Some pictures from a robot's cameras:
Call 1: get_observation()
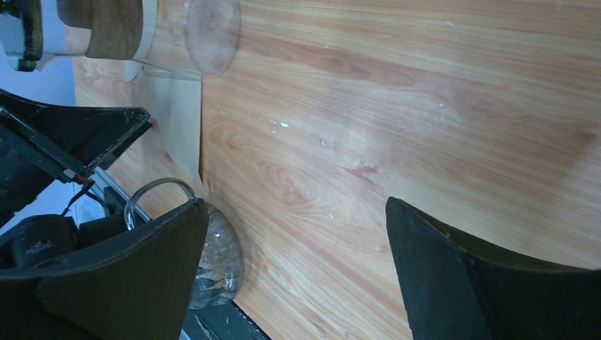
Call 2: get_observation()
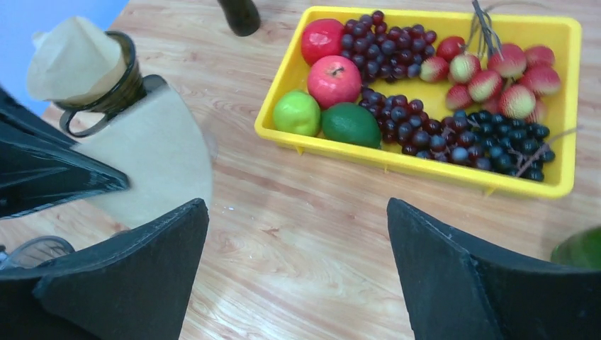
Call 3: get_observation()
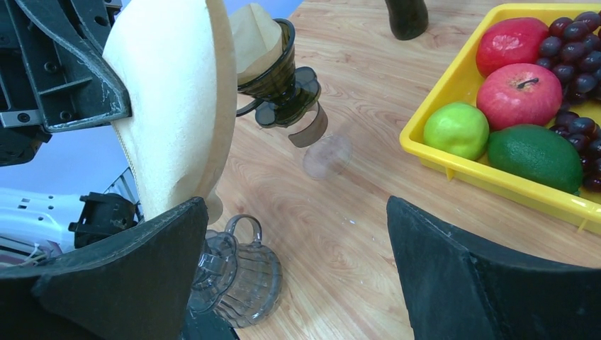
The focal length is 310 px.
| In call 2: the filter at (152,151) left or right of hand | Left. |
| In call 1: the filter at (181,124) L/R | Left. |
